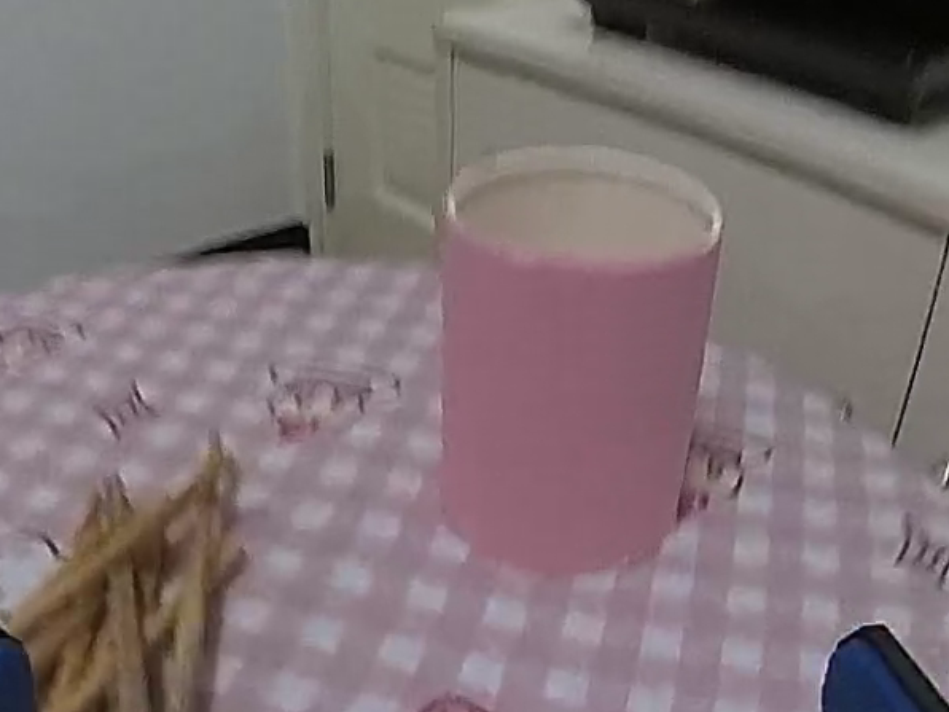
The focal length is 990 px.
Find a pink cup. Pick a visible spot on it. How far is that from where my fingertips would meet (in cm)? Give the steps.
Where the fingertips would meet: pixel (434, 633), depth: about 12.9 cm
Pink cup: pixel (574, 360), depth: about 26.1 cm
Forward = object depth - fingertip depth = 26.1 - 12.9 = 13.2 cm
Right of the fingertips: about 3.8 cm
Down from the fingertips: about -3.7 cm
Distance = sqrt(forward^2 + right^2 + down^2) = sqrt(13.2^2 + 3.8^2 + (-3.7)^2) = 14.2 cm
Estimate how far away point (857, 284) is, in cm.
47.2
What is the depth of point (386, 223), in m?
1.767
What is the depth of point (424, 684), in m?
0.267
